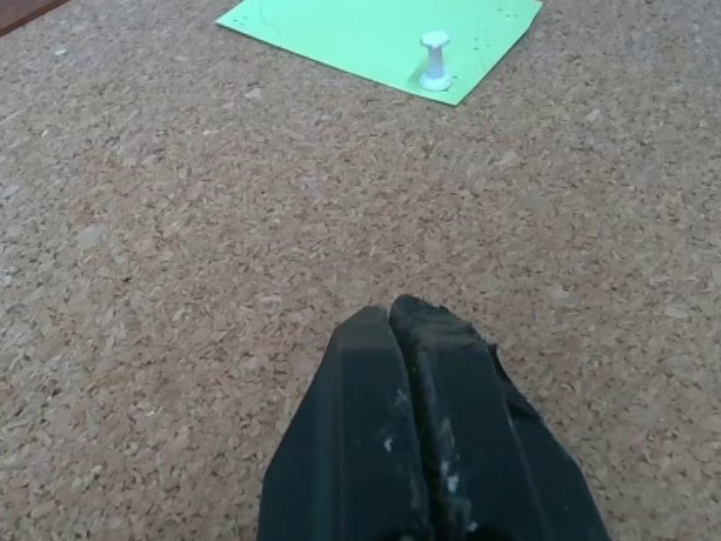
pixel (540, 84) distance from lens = 15.5 cm
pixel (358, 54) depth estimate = 16.4 cm
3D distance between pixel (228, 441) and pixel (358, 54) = 10.7 cm
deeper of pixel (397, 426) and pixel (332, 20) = pixel (332, 20)
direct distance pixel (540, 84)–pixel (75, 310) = 11.3 cm
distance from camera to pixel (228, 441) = 9.6 cm
